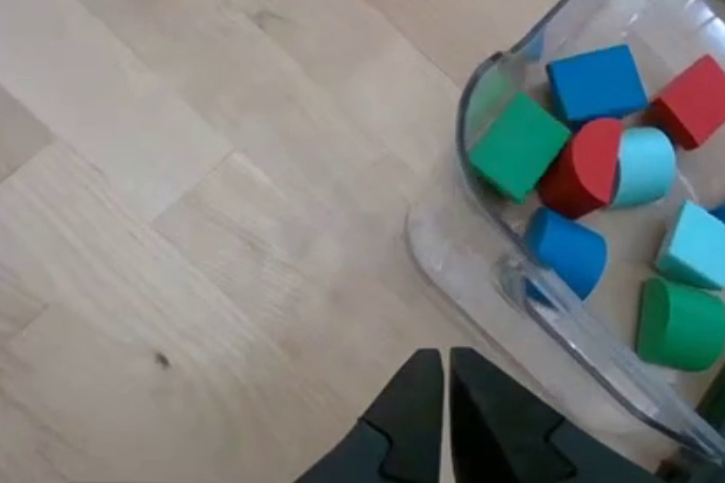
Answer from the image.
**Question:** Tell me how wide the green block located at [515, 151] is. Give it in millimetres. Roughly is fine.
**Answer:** 30 mm

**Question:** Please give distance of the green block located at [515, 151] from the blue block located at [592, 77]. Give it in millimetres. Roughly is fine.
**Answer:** 57 mm

